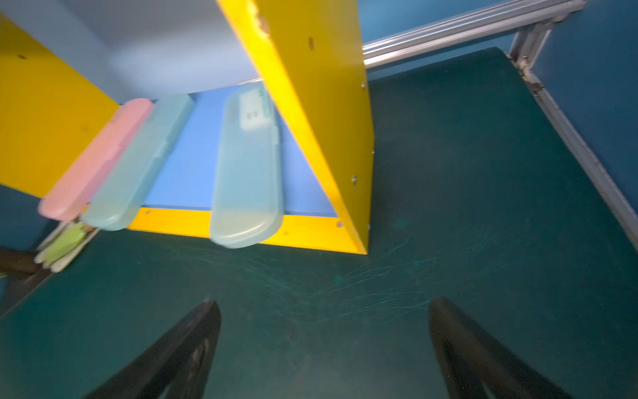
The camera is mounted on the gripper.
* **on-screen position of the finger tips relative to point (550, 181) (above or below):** below
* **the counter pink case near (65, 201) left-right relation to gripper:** left
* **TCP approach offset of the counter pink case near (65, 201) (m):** 0.210
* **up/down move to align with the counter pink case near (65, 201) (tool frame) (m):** 0.072 down
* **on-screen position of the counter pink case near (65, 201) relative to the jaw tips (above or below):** above
